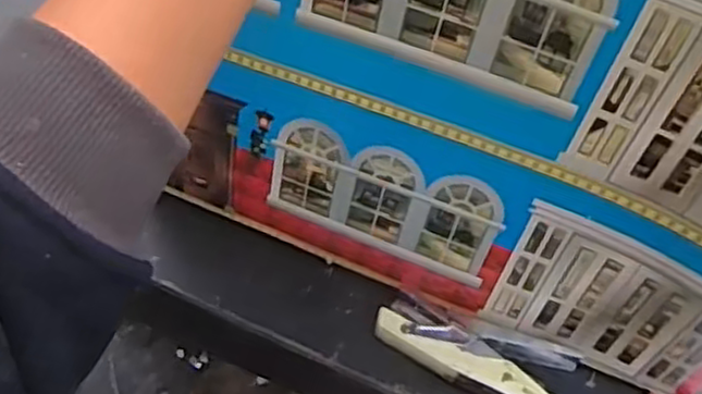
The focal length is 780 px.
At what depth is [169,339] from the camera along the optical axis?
1142mm

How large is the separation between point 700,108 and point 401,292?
0.29m

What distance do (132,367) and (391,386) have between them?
0.60m

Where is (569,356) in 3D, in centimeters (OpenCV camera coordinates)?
(17.3, 12.7, 63.5)

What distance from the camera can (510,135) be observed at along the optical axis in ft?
1.69

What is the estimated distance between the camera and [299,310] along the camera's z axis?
65.1cm

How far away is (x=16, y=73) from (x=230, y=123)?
1.092ft

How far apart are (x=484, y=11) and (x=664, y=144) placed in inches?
5.12

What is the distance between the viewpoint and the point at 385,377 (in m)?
0.63

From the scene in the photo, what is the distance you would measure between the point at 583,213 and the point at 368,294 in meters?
0.20

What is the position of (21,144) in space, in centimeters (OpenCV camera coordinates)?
(-11.1, -1.8, 25.4)

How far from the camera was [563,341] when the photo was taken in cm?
62.7

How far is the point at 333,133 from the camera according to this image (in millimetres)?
569

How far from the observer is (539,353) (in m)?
0.64

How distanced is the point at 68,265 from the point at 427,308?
0.43m

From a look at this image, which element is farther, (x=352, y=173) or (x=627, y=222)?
(x=352, y=173)

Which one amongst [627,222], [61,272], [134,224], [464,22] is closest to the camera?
[61,272]

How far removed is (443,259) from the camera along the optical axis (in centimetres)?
61.6

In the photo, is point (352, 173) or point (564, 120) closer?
point (564, 120)

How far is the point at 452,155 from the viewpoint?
1.795 feet

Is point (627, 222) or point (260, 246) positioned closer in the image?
point (627, 222)

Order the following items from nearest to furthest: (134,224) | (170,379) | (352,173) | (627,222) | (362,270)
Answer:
(134,224) < (627,222) < (352,173) < (362,270) < (170,379)

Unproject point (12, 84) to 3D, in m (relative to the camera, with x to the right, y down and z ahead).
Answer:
(-0.117, -0.039, 0.262)
